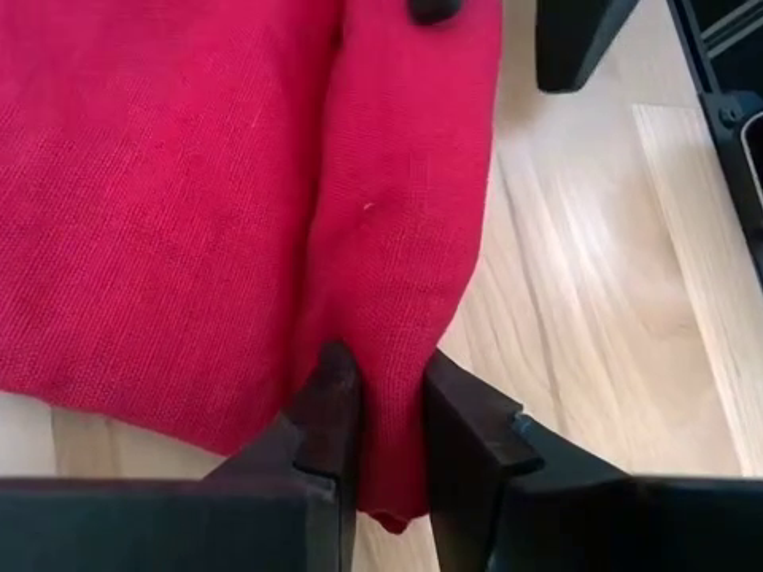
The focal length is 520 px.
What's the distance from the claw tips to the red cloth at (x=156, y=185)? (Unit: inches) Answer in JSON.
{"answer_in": 2.4}

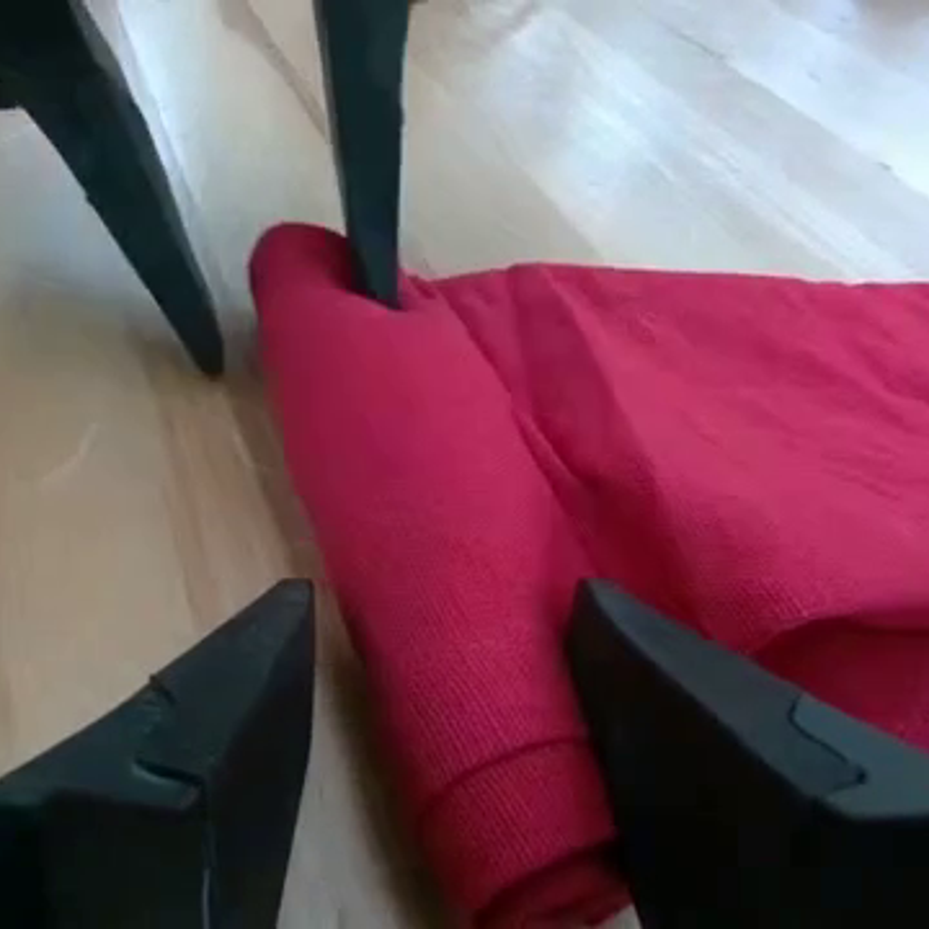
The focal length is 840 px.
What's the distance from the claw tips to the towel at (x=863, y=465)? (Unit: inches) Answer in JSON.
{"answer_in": 3.4}

